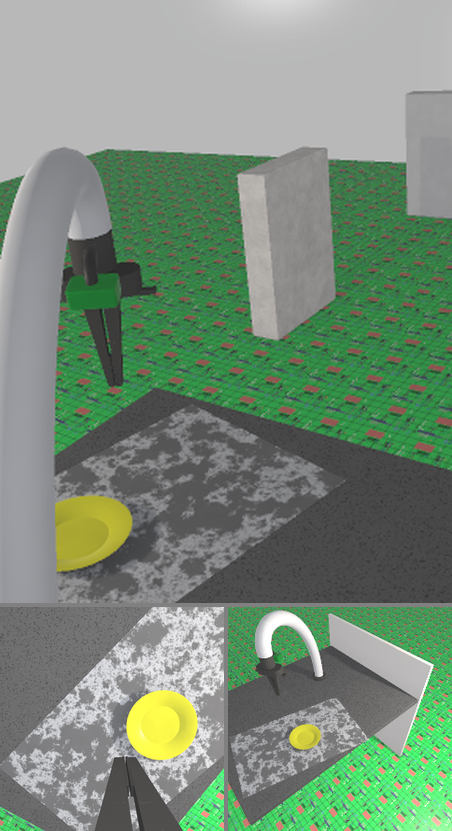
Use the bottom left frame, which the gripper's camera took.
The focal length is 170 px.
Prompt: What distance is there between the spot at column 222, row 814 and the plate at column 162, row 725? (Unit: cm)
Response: ~112.5 cm

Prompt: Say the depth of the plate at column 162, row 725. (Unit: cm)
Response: ~38.1 cm

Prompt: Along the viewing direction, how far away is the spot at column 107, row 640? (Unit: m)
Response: ~0.355 m

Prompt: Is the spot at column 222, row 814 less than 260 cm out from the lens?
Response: yes

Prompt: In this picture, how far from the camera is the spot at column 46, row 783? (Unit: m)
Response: ~0.411 m

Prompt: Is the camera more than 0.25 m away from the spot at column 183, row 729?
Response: yes

